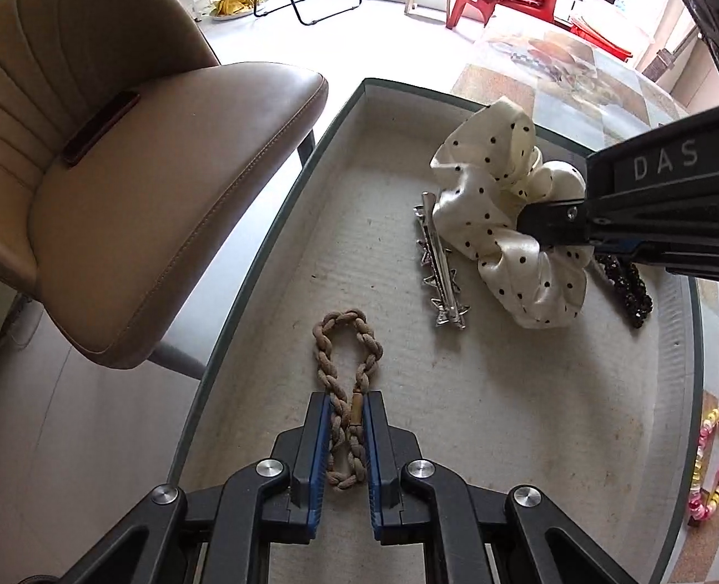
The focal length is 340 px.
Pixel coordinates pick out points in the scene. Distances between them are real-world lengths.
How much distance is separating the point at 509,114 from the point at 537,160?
1.10 inches

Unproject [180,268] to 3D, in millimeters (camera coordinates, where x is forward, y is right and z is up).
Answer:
(314, -181, 26)

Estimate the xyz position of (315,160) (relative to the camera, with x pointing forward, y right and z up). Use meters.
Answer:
(0.141, -0.019, 0.058)

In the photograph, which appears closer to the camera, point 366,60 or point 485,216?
point 485,216

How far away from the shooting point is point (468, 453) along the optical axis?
4.75 inches

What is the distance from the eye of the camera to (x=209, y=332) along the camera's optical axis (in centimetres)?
72.5

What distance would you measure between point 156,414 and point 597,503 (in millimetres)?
812

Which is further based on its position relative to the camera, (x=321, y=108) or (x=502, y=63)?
(x=321, y=108)

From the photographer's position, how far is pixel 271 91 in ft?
1.322

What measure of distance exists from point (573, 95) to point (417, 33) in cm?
149.1

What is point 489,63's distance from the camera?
23.5 cm

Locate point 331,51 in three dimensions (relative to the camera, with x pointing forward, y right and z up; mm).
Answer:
(1192, -107, 1022)

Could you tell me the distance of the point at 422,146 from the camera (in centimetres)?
17.8

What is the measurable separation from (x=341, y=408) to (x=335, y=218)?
0.088 metres

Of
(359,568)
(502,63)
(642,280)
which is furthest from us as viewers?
(502,63)

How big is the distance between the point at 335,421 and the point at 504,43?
1.193 ft

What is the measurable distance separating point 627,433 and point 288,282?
7.15 inches

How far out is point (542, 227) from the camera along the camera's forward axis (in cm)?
12.5

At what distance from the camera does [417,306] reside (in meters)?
0.144

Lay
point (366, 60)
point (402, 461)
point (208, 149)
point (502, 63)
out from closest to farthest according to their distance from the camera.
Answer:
point (402, 461) < point (502, 63) < point (208, 149) < point (366, 60)

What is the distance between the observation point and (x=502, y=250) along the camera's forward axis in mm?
124

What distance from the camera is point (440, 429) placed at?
0.408ft

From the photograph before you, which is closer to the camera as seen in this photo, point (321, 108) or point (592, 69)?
point (592, 69)
